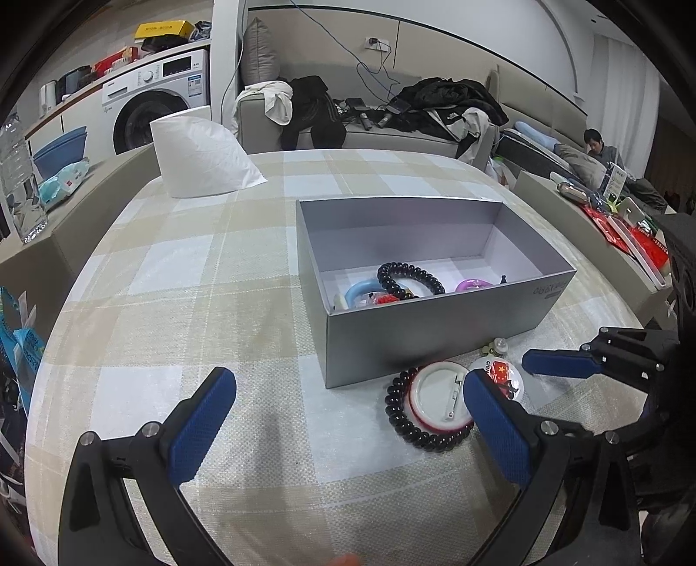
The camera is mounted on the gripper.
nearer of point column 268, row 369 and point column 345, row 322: point column 345, row 322
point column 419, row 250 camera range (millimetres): 215
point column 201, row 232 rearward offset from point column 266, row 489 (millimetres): 140
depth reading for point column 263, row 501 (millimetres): 93
